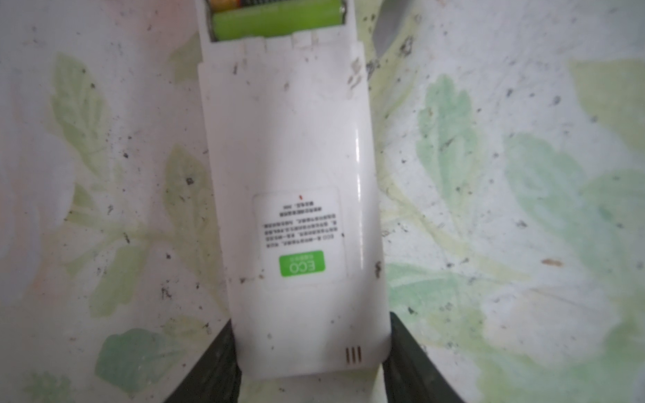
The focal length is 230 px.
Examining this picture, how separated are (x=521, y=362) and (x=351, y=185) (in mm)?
92

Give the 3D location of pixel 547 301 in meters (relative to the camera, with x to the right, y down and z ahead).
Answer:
(0.083, 0.034, 0.090)

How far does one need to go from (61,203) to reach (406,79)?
167mm

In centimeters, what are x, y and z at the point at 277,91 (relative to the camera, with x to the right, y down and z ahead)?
(-1.5, -3.4, 7.5)

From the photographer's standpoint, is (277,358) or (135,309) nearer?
(277,358)

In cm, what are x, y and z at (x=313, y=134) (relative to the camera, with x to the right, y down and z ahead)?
(-0.3, -2.1, 7.6)

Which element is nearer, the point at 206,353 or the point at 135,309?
the point at 206,353

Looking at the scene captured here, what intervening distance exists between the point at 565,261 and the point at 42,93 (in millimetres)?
231

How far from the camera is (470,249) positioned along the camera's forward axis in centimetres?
9.1

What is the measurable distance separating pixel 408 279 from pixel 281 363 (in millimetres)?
55

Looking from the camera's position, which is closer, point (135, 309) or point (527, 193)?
point (527, 193)

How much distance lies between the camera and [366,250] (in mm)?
81

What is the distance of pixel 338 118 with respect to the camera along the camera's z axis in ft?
0.250

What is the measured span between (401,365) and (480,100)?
90 mm

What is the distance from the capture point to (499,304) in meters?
0.092

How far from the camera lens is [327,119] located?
7.6cm

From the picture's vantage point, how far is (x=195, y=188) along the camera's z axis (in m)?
0.100

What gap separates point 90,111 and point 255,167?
3.65 inches

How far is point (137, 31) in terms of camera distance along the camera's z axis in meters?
0.095

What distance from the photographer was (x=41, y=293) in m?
0.117

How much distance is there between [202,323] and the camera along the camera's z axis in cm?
10.8
